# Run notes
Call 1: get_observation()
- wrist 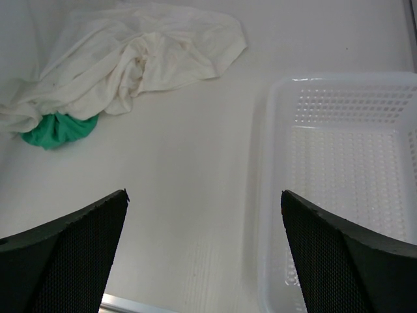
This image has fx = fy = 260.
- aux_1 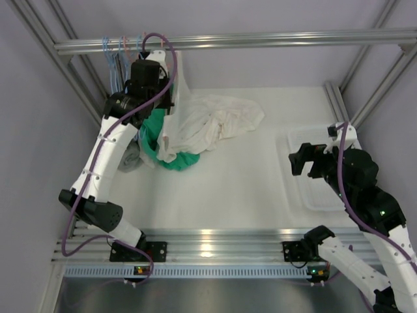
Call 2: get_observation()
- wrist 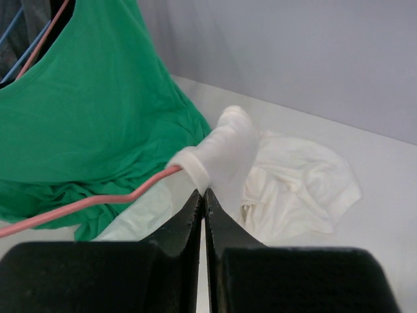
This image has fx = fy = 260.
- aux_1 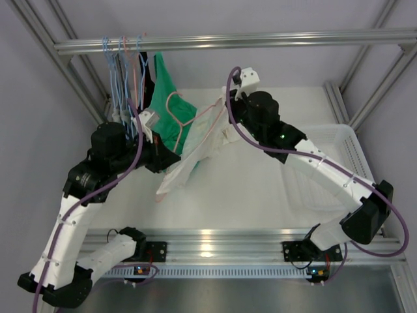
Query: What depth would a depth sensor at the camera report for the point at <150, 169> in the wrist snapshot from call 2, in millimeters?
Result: 483 mm
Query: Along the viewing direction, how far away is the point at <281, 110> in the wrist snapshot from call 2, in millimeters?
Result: 618 mm
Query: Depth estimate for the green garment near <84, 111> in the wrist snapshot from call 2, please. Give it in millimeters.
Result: 358 mm
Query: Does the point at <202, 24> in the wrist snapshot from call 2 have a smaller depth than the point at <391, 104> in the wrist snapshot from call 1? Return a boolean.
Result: False
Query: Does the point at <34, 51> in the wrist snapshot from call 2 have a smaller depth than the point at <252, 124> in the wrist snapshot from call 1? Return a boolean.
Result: True
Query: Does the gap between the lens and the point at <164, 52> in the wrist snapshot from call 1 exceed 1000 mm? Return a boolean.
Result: False
